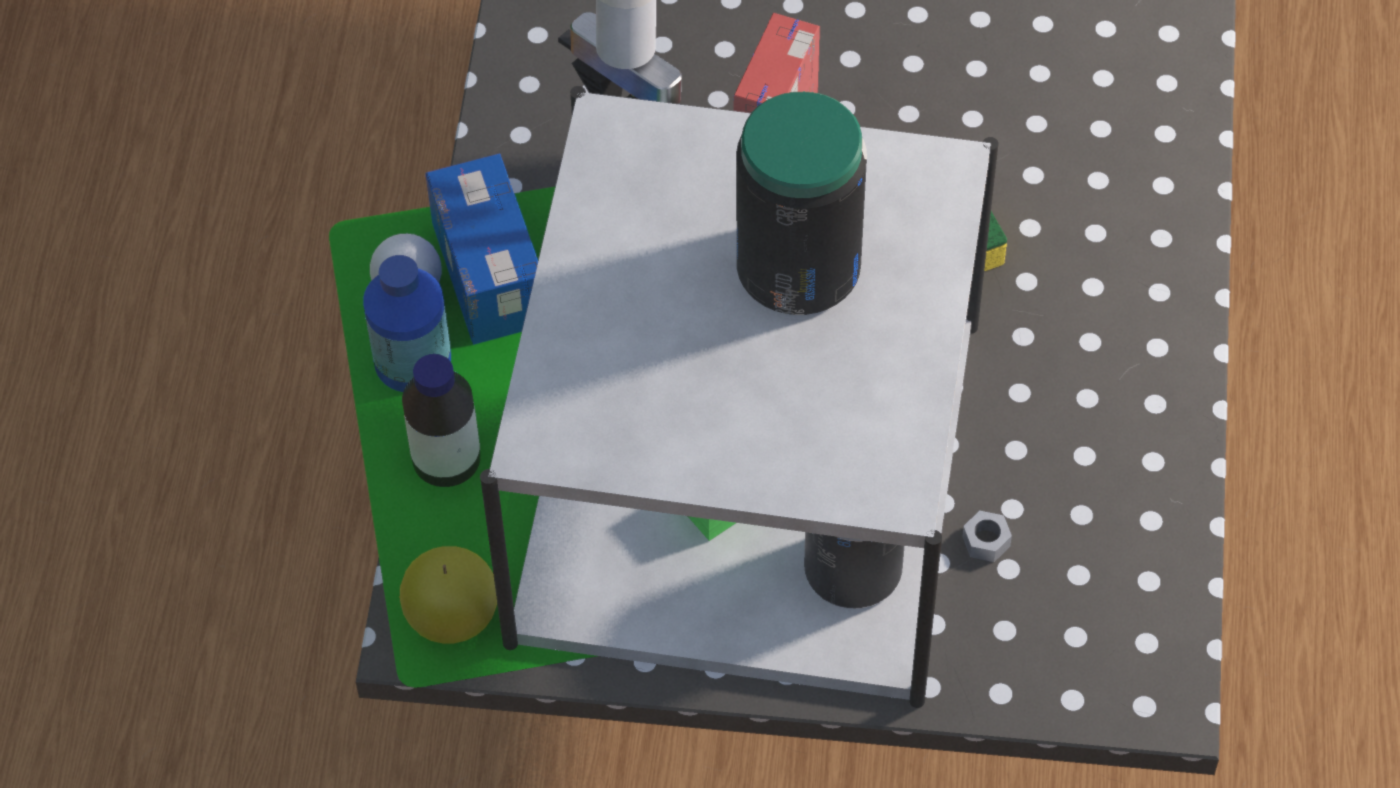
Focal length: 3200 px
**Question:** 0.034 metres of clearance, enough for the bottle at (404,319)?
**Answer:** No

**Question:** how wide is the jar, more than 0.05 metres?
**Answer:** Yes

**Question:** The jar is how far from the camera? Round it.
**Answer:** The camera is 2.1 metres from the jar.

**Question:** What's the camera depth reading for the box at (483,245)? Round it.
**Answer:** 2.5 metres from the camera.

